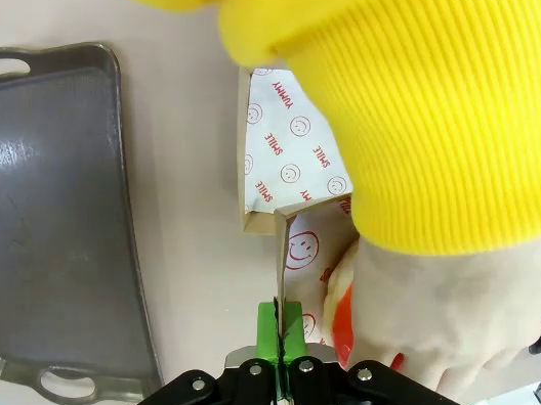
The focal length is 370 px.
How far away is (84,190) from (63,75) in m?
0.112

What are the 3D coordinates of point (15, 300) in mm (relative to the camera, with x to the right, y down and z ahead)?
(-301, 113, 355)

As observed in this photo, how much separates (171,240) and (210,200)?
0.056m

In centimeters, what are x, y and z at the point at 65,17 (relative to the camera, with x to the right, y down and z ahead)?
(-19.1, -17.3, 27.8)

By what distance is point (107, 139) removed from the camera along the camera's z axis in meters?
0.312

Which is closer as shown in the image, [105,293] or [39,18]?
[39,18]

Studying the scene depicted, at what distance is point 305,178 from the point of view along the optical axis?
334 millimetres

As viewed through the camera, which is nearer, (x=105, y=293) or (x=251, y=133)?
(x=251, y=133)

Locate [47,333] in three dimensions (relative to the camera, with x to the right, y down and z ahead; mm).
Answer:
(-268, 156, 370)

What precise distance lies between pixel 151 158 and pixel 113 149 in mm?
37

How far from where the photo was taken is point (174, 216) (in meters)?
0.339

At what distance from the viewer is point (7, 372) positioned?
0.381 m

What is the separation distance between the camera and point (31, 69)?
0.917 feet

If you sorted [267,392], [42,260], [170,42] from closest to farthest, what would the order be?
[267,392], [170,42], [42,260]

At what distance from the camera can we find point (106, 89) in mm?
300

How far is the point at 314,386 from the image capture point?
3.50 inches

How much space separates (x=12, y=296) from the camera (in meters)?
0.353

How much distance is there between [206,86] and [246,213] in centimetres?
11.8

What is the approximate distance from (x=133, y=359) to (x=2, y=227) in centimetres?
21.2

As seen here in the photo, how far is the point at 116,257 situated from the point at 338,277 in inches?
10.27

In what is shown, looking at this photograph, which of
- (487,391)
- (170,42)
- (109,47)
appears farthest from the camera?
(487,391)

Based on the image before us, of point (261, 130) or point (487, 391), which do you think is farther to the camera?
point (487, 391)

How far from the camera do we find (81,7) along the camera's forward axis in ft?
0.910
